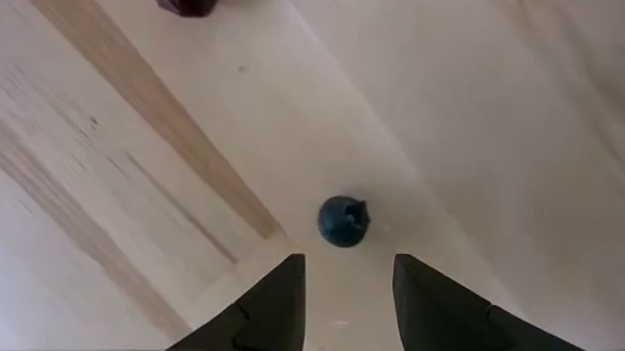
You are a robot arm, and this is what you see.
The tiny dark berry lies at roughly 115 mm from the camera.
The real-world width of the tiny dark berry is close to 16 mm.
